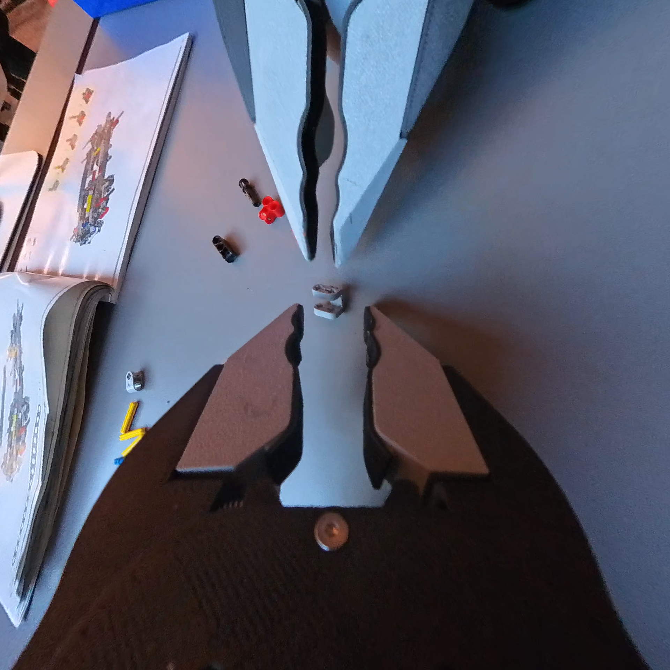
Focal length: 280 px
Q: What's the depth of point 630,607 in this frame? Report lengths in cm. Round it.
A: 10 centimeters
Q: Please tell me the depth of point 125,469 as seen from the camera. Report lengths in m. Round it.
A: 0.06 meters
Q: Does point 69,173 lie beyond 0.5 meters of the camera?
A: no
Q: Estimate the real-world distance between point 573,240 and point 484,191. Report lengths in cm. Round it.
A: 5 centimeters
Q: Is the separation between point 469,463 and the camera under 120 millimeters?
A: yes
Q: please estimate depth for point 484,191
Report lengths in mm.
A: 143 millimeters
